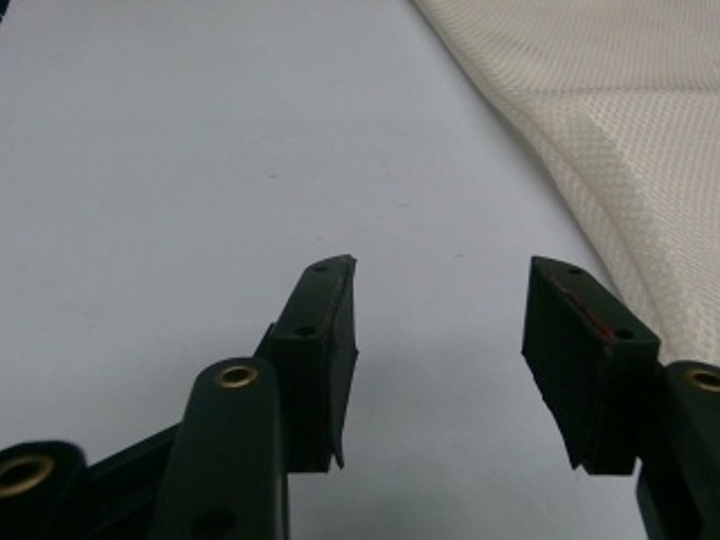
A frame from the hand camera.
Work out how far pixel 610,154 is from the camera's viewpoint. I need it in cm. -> 18.8 cm
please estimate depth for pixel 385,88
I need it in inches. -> 9.7 in
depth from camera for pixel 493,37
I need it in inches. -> 11.1 in
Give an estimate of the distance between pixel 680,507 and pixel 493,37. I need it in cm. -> 28.1 cm
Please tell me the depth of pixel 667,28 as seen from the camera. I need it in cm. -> 33.0 cm
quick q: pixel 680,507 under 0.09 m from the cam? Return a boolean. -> True
